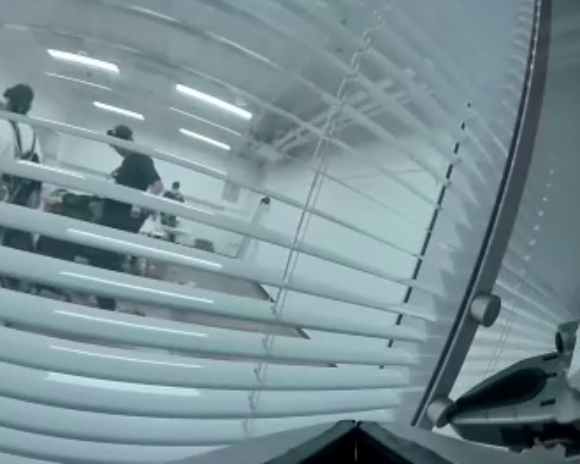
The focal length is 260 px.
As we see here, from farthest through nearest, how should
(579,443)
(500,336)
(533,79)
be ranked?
(500,336), (533,79), (579,443)

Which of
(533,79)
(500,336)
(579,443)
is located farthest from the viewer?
(500,336)

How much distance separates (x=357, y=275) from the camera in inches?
6.67

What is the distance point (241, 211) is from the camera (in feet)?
0.486

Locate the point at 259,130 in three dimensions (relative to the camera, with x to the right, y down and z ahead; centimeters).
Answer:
(-1.8, -5.5, 15.0)

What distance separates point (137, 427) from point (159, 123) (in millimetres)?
166

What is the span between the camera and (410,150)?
0.588ft

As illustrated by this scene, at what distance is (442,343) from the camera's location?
0.191 m

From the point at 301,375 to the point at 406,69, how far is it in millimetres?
227

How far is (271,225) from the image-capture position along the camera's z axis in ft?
0.493

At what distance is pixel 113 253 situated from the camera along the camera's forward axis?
12.7cm

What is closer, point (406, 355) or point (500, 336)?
point (406, 355)

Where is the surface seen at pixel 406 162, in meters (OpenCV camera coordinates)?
(0.081, -0.053, 0.180)

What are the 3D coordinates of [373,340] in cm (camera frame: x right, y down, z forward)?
(6.3, 8.3, 18.6)

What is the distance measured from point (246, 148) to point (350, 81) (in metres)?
0.078

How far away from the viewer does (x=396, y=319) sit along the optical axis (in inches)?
7.24

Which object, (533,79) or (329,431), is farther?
(533,79)

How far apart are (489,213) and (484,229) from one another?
1.6 cm

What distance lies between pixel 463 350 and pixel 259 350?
0.185 metres

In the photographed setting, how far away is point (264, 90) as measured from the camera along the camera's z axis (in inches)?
5.68

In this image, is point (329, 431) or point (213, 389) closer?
point (329, 431)

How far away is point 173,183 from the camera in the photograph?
13.6 cm
